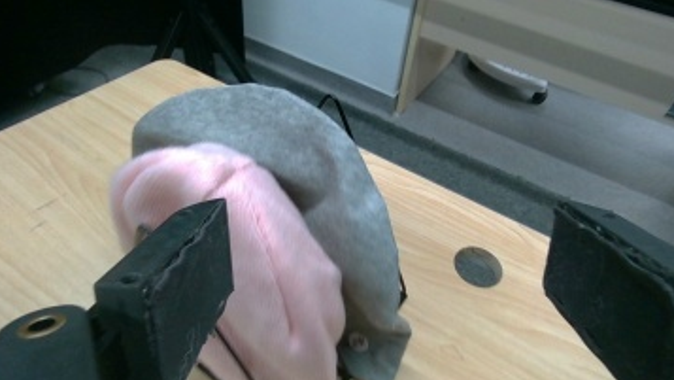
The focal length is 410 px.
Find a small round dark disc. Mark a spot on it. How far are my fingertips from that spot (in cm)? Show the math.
Where the fingertips would meet: pixel (384, 218), depth ≈ 11.2 cm
Small round dark disc: pixel (480, 269), depth ≈ 41.7 cm
Ahead = object depth − fingertip depth = 41.7 − 11.2 = 30.5 cm
Right of the fingertips ≈ 12.1 cm
Down from the fingertips ≈ 7.0 cm
Total distance = √(ahead² + right² + down²) = √(30.5² + 12.1² + 7.0²) = 33.6 cm
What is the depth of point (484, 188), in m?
1.364
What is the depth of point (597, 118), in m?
1.725
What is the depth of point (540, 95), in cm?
173.8
